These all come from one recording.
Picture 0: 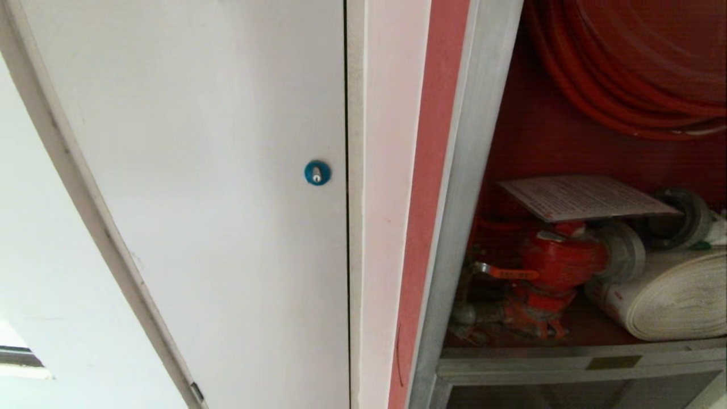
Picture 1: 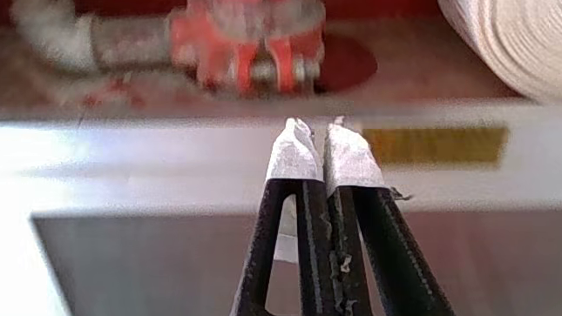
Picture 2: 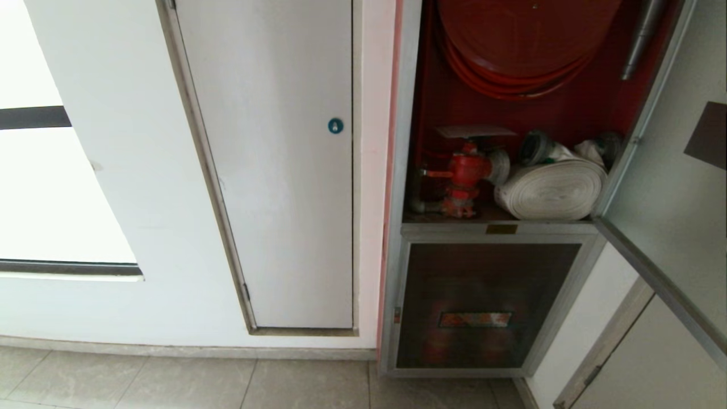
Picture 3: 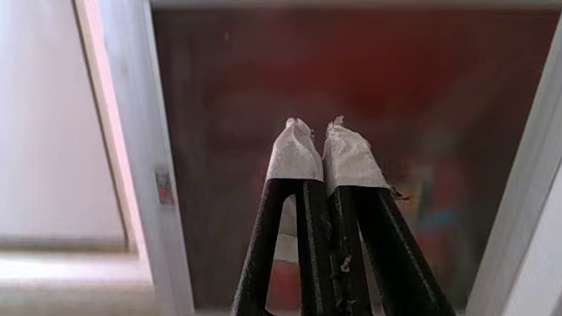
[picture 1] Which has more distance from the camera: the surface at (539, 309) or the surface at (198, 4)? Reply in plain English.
The surface at (539, 309), it's more distant.

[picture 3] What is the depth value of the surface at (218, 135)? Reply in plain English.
Approximately 0.880 meters.

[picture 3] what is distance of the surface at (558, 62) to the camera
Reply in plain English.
Close to 0.786 meters.

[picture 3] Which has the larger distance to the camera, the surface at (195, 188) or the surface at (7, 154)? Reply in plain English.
The surface at (7, 154) is further.

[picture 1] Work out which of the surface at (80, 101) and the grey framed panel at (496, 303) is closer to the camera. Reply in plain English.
The surface at (80, 101), I think.

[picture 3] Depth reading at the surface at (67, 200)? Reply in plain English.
It's roughly 1.252 meters from the lens.

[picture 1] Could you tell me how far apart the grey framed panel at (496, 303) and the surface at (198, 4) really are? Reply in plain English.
roughly 0.332 meters

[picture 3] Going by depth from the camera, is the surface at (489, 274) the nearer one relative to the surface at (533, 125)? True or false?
false

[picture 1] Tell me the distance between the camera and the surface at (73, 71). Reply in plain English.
About 0.410 meters.

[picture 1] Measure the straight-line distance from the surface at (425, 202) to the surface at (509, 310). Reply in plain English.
Just about 0.158 meters.

